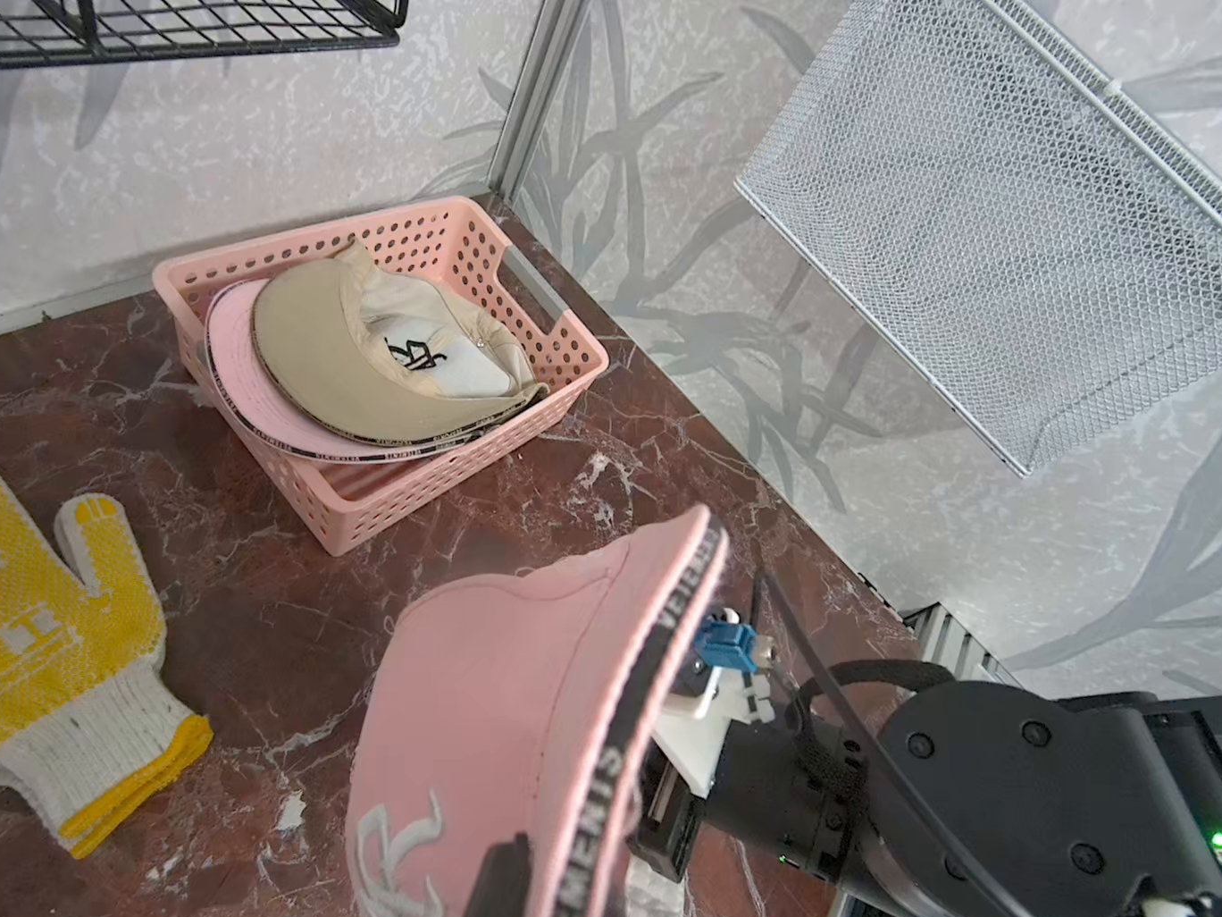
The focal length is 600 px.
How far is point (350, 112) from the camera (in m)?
0.558
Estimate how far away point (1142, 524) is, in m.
0.565
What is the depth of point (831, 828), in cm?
22.2
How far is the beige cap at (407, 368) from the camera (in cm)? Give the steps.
True size ~ 18.0 cm
Edge pixels: (259, 294), (505, 418)
Apparent size = sqrt((505 - 259)**2 + (418 - 294)**2) = 275 px
Distance from the camera = focal length * true size / apparent size = 600 * 18.0 / 275 = 39.3 cm
